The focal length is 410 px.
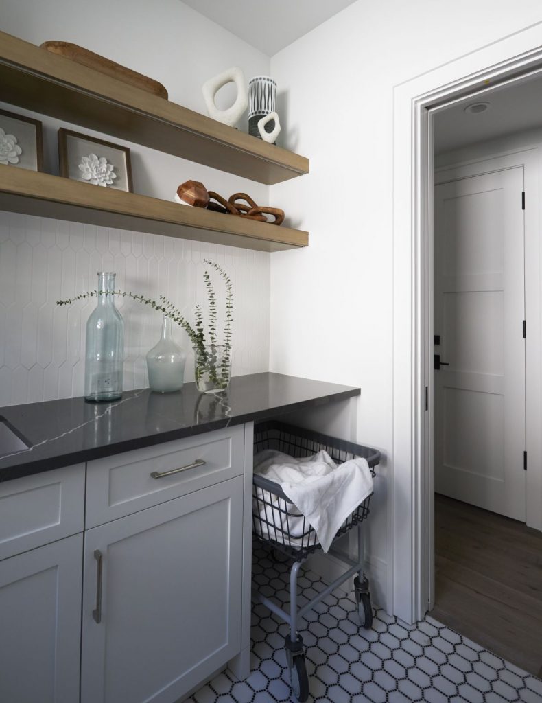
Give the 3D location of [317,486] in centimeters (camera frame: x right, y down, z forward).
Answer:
(14, 41, 126)

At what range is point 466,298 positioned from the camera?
106 inches

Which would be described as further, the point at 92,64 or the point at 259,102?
the point at 259,102

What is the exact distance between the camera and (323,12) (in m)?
1.86

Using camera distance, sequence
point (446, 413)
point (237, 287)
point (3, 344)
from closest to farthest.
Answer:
1. point (3, 344)
2. point (237, 287)
3. point (446, 413)

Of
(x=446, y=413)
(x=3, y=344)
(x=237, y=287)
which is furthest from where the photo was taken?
(x=446, y=413)

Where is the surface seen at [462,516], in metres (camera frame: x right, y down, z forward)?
(1.18, 1.02, 2.54)

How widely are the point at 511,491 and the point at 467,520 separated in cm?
32

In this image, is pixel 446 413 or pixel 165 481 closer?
pixel 165 481

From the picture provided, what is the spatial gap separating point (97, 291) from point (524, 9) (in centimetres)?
168

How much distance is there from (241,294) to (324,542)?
1.23m

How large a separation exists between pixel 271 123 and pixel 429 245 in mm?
955

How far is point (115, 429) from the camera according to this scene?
1.12 m

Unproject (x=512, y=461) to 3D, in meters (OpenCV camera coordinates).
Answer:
(1.47, 0.66, 2.50)

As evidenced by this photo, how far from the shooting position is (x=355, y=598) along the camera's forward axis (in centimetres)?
169

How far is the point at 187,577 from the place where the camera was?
120cm

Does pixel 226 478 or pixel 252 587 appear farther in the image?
pixel 252 587

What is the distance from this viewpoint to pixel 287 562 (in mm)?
2037

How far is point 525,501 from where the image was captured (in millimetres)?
2441

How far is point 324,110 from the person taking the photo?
6.31 ft

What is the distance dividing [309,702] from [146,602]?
0.65 meters

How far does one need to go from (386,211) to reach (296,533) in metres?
1.27

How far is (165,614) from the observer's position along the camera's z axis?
115 centimetres
